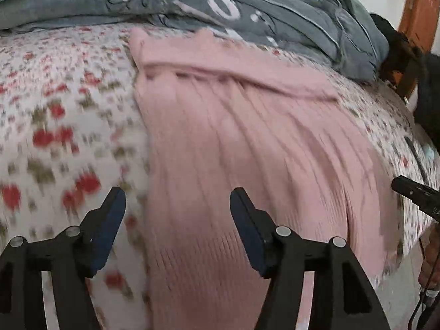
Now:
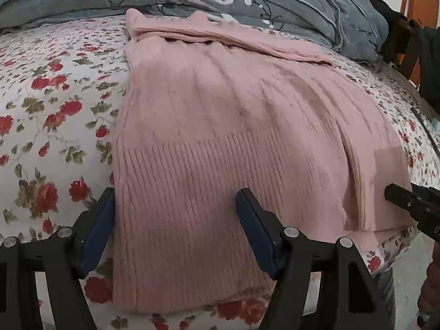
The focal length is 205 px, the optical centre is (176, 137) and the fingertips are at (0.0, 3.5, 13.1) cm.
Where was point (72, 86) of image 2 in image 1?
[82, 148]
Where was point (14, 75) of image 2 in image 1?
[8, 117]
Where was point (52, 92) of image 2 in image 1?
[59, 155]
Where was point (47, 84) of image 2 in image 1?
[51, 141]
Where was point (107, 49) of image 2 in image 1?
[111, 82]
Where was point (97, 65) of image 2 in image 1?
[104, 112]
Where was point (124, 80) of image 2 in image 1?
[138, 141]
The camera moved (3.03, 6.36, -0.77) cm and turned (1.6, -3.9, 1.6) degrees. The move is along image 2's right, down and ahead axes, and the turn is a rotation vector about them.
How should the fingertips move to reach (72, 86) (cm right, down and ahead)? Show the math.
Match in image 1: (82, 148)
Lens distortion: too large to triangulate
Estimated depth ≈ 17.0 cm
Right of the camera ≈ -9.8 cm
Down from the camera ≈ -4.8 cm
Offset = (right, down, depth) − fingertips = (-9.8, -4.8, 17.0) − (0.0, 3.5, 13.1) = (-9.8, -8.3, 3.9) cm
Between the fingers? no
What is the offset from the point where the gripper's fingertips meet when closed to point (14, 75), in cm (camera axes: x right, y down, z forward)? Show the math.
Match in image 1: (8, 117)
Lens distortion: too large to triangulate
Estimated depth ≈ 18.4 cm
Right of the camera ≈ -20.1 cm
Down from the camera ≈ -7.6 cm
Offset = (right, down, depth) − fingertips = (-20.1, -7.6, 18.4) − (0.0, 3.5, 13.1) = (-20.1, -11.1, 5.3) cm
Between the fingers? no
